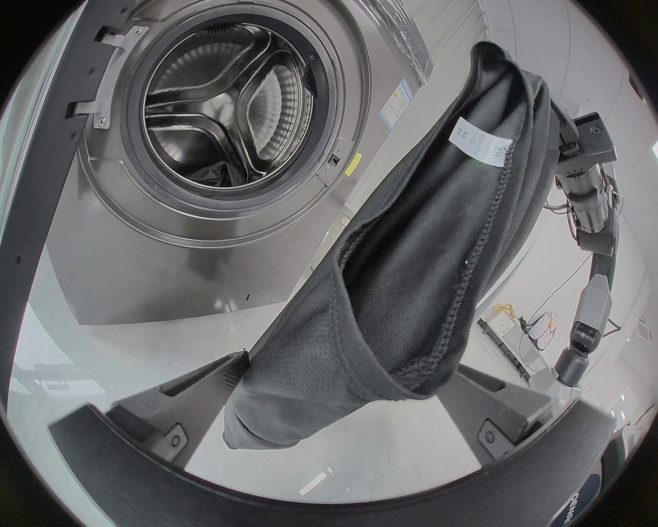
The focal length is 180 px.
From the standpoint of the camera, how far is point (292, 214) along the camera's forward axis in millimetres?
361

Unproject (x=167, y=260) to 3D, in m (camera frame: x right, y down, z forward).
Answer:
(-0.282, -0.005, 0.243)

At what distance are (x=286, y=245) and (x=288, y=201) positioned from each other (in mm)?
114

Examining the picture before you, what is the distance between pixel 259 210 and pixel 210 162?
0.31 meters

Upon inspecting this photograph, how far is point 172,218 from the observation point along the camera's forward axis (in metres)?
0.21

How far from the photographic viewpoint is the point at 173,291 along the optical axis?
288mm

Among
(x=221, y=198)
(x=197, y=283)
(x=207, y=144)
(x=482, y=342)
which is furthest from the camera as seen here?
(x=482, y=342)

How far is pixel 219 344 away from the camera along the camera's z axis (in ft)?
1.22

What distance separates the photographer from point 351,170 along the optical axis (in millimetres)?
365

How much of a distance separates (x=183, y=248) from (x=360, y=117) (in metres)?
0.41

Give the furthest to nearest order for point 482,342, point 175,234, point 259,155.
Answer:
1. point 482,342
2. point 259,155
3. point 175,234

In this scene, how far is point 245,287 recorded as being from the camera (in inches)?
16.43

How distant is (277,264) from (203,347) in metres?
0.27

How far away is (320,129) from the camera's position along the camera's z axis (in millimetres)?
273

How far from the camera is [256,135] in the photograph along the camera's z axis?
44.0cm

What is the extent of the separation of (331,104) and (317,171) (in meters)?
0.13

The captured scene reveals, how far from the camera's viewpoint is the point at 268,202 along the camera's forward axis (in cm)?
30.8

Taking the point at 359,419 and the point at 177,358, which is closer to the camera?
the point at 177,358

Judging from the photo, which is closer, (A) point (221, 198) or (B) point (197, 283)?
(A) point (221, 198)

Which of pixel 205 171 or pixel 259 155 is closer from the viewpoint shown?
pixel 205 171

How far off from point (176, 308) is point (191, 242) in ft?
0.60

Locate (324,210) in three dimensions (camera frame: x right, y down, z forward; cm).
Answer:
(-1.2, -12.3, 40.6)

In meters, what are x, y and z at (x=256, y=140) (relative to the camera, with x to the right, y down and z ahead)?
(-0.222, -0.373, 0.454)
